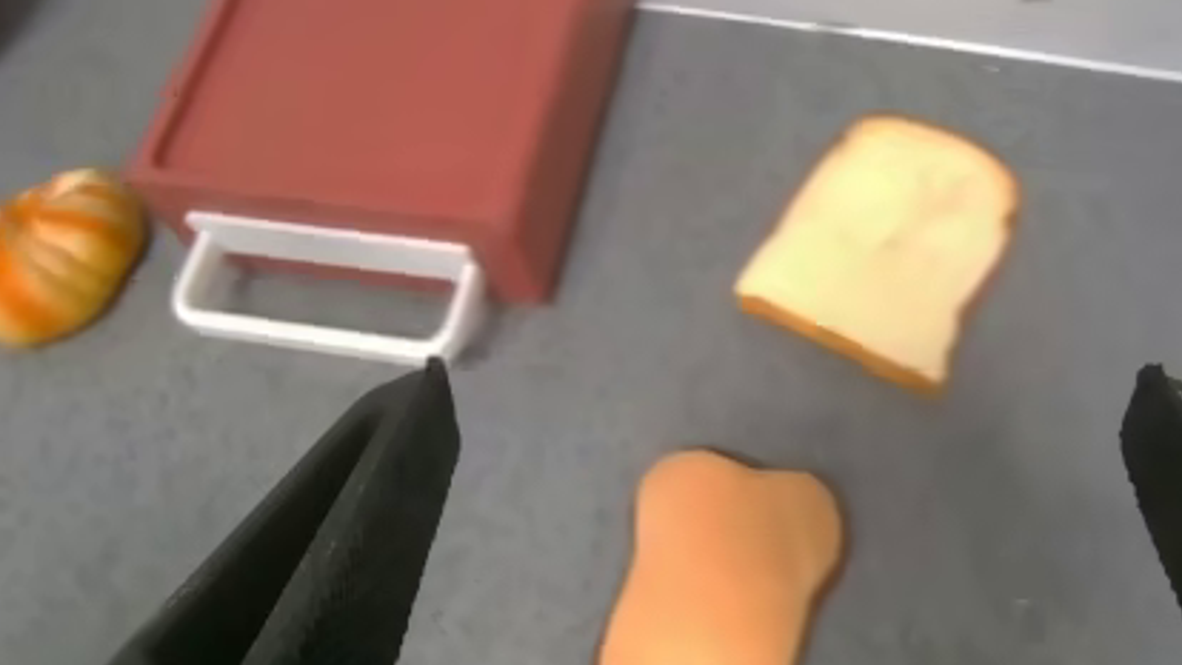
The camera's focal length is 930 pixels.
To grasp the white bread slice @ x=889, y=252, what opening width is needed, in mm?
101
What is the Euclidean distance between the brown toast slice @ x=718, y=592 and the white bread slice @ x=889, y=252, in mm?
186
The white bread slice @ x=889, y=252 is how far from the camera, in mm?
454
